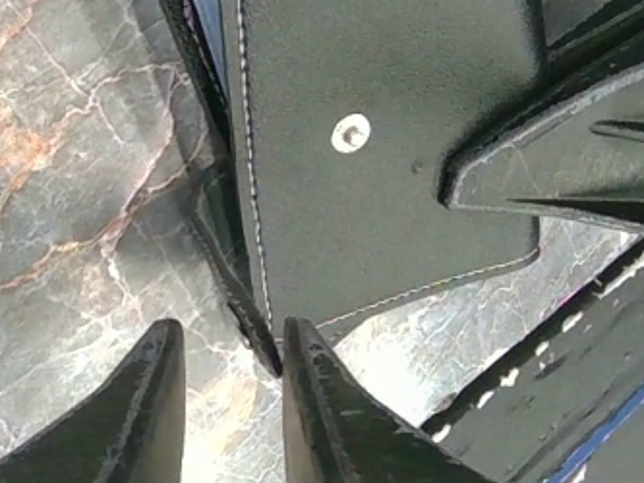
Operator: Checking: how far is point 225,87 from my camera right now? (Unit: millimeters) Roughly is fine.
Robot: 160 mm.
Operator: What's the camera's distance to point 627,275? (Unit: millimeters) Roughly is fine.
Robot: 314 mm.
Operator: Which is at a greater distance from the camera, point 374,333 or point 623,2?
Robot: Point 374,333.
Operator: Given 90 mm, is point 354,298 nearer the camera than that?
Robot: Nope.
